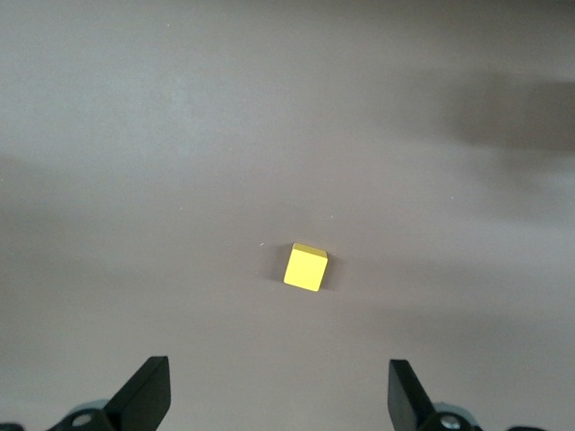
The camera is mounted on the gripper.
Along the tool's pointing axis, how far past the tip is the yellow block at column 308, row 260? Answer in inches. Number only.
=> 13.6
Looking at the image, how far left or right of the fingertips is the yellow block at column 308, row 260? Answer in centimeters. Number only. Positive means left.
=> -1.5
